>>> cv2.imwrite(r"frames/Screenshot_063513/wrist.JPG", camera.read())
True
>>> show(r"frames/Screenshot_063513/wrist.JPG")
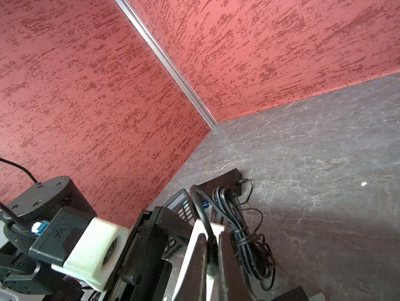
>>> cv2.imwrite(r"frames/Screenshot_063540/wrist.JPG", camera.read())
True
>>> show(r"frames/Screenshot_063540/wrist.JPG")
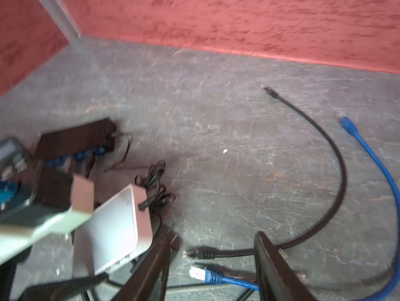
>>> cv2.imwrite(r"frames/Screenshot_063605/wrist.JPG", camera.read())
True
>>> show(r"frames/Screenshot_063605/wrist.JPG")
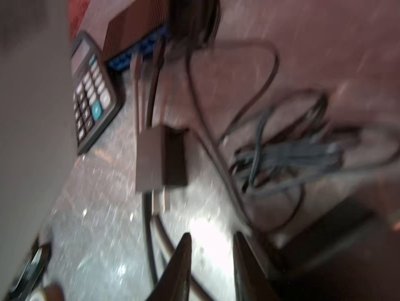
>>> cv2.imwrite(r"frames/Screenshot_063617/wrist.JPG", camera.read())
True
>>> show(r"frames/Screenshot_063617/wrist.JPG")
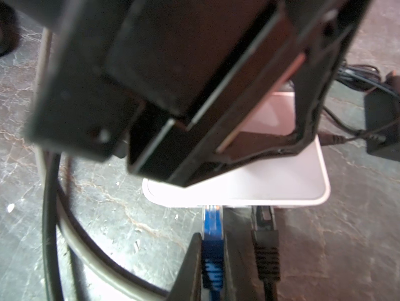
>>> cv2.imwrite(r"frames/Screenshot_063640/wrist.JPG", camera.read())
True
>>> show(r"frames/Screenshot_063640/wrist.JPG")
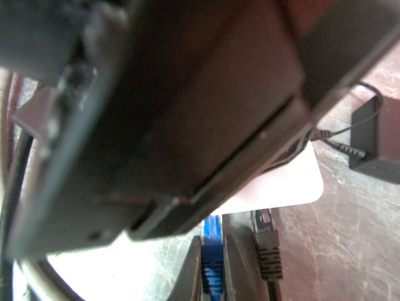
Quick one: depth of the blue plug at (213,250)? 8.0 centimeters.
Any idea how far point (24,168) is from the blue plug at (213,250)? 12.2 centimeters.
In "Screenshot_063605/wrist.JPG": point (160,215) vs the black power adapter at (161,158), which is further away Point (160,215).
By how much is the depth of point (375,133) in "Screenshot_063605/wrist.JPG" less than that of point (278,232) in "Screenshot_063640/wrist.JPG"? 2.8 centimeters.
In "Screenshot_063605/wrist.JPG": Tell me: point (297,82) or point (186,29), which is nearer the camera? Point (297,82).
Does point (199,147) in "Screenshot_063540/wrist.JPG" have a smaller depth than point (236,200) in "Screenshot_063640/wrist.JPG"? No.
